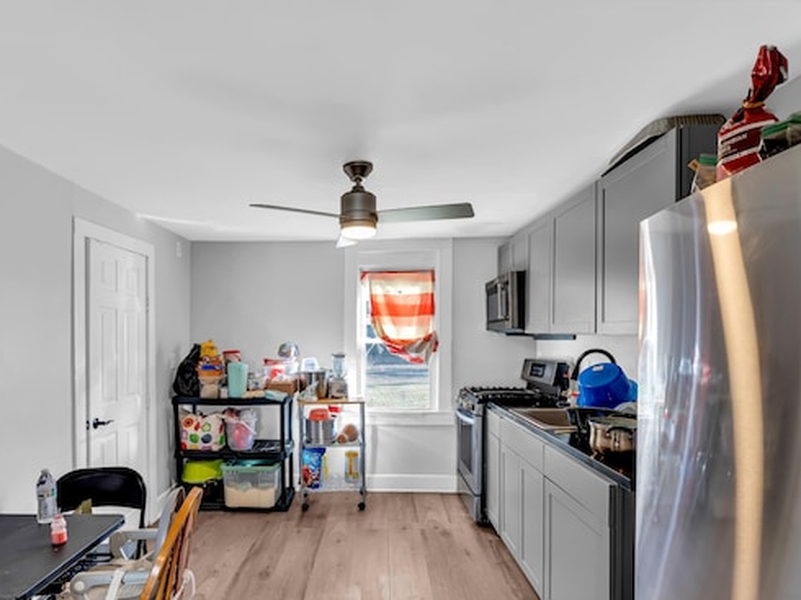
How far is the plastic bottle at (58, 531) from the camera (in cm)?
176.9
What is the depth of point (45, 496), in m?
1.938
